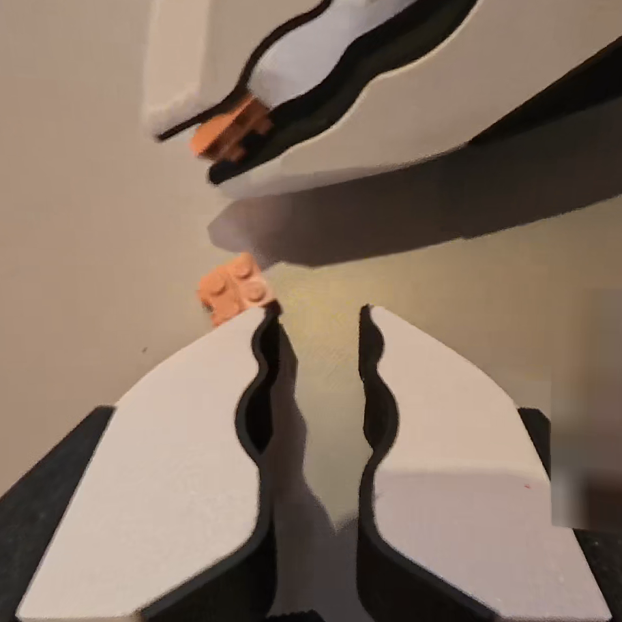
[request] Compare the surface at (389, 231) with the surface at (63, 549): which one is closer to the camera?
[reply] the surface at (63, 549)
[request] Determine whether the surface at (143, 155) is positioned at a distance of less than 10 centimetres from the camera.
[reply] no
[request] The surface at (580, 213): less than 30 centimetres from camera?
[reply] yes
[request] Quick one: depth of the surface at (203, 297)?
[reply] 15.0 centimetres
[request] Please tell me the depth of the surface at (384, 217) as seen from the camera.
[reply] 15.3 centimetres
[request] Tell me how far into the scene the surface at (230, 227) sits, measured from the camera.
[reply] 15.6 centimetres
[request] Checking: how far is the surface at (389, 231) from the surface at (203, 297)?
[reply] 5.3 centimetres
